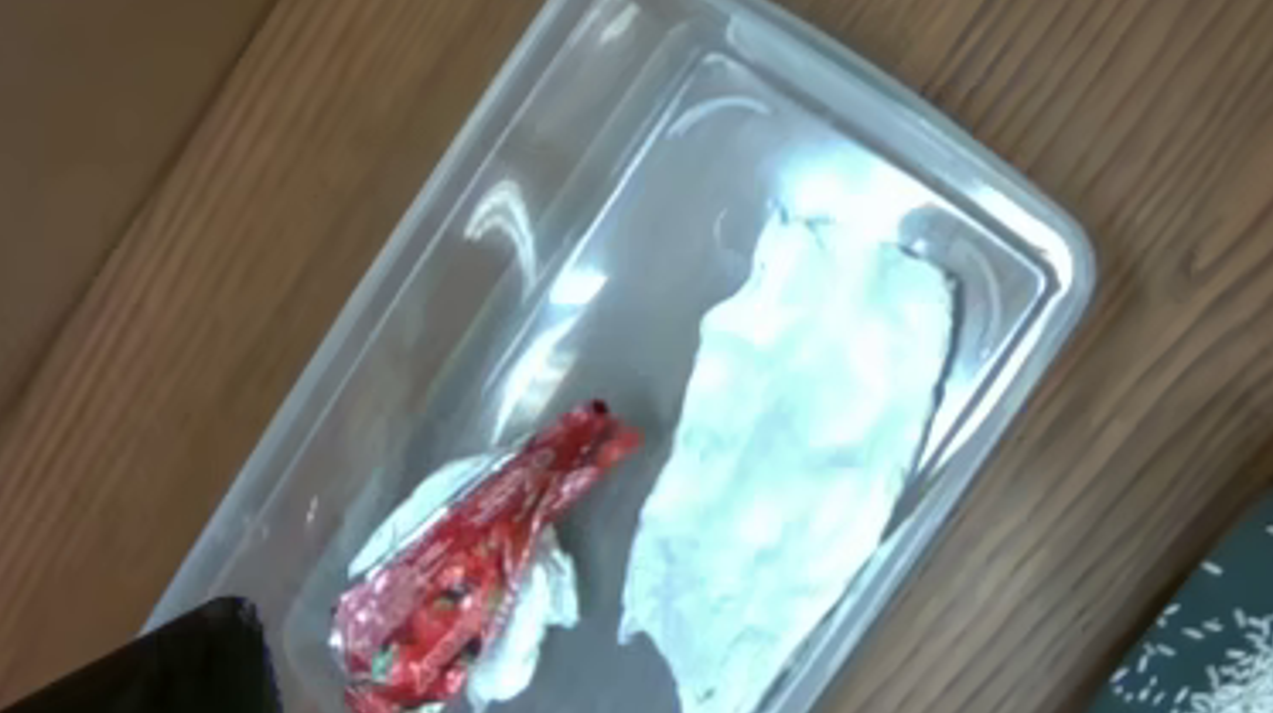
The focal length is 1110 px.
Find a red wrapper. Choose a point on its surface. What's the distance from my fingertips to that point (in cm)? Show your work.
Where the fingertips would meet: pixel (796, 665), depth ≈ 9.5 cm
Red wrapper: pixel (418, 619), depth ≈ 39.9 cm
Ahead = object depth - fingertip depth = 39.9 - 9.5 = 30.4 cm
Right of the fingertips ≈ -13.7 cm
Down from the fingertips ≈ 9.6 cm
Total distance = √(ahead² + right² + down²) = √(30.4² + (-13.7)² + 9.6²) = 34.7 cm
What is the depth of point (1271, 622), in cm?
37.0
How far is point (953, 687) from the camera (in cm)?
40.0
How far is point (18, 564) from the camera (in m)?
0.505
